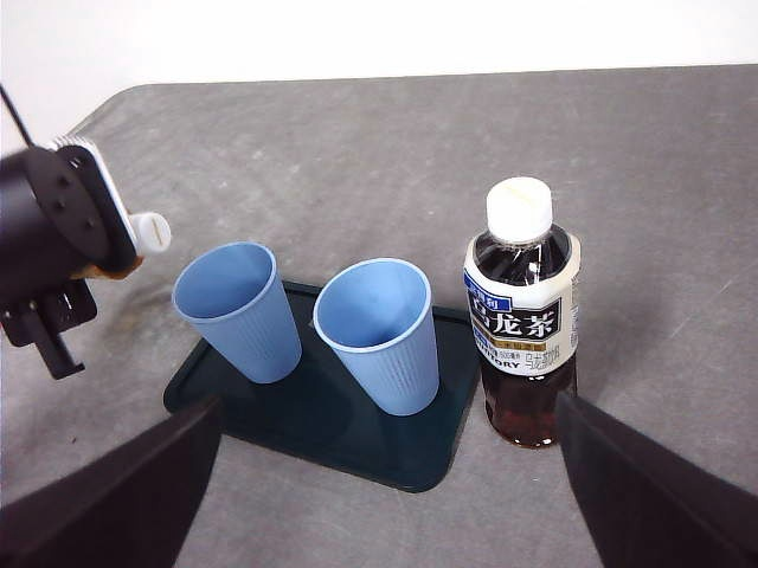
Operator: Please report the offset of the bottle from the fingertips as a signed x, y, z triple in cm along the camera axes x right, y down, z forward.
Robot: (6.5, -3.9, 13.9)
